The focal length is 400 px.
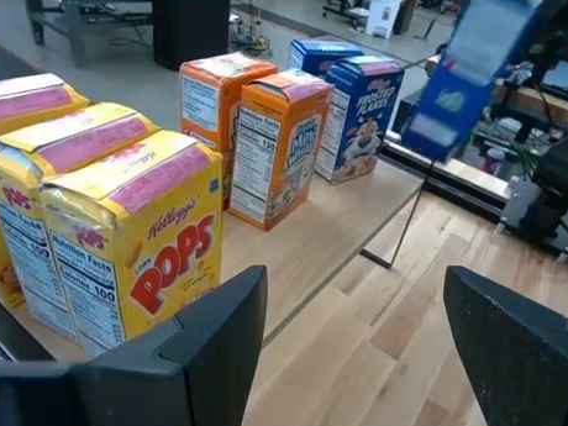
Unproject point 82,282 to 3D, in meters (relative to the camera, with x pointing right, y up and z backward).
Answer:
(-0.093, -0.032, -0.194)

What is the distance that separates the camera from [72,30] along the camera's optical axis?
10.440 ft

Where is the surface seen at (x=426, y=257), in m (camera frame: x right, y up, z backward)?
(0.215, -0.067, -0.583)

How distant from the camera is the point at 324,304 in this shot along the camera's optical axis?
19.29 inches

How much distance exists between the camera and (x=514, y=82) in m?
1.46

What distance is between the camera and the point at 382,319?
480 millimetres

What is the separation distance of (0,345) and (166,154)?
0.13 metres

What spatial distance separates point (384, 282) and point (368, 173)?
0.16m

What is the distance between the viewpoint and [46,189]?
6.88 inches

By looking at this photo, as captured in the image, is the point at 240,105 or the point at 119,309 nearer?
the point at 119,309

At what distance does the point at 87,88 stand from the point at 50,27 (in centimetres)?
88.4

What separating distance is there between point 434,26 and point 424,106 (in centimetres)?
649.7

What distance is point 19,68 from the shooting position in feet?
9.78

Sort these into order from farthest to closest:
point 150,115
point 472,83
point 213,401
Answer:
point 150,115 > point 472,83 > point 213,401

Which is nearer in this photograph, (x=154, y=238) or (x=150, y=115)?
(x=154, y=238)

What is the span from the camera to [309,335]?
451mm

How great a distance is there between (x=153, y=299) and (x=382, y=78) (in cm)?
29.4

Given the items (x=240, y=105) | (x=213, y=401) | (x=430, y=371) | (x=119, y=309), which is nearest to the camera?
(x=213, y=401)

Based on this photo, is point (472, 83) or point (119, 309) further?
point (472, 83)

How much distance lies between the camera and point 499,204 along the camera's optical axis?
0.71m

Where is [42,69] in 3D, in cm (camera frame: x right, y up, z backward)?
(-171.3, 102.3, -303.0)

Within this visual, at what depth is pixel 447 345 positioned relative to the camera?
459mm

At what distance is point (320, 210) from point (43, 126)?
24.6 cm
